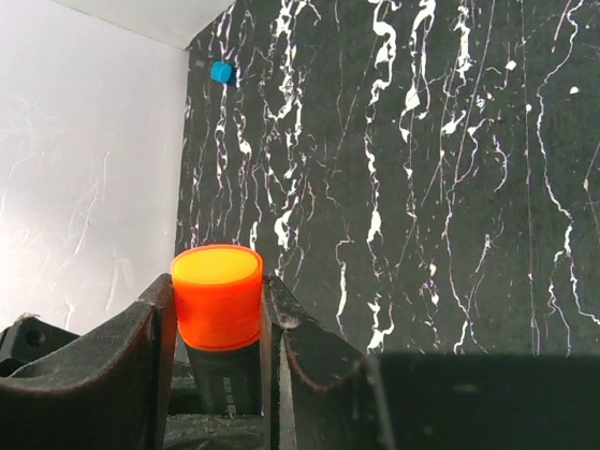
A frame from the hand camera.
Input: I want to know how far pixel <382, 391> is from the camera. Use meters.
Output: Approx. 0.042 meters
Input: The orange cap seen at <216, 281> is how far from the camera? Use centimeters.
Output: Approx. 13.8 centimeters
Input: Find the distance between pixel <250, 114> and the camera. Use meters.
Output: Approx. 0.586 meters
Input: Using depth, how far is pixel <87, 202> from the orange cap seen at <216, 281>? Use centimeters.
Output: Approx. 58.4 centimeters
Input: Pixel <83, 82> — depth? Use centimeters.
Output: Approx. 66.6 centimeters
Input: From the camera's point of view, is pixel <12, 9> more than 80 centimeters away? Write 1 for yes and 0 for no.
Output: 0
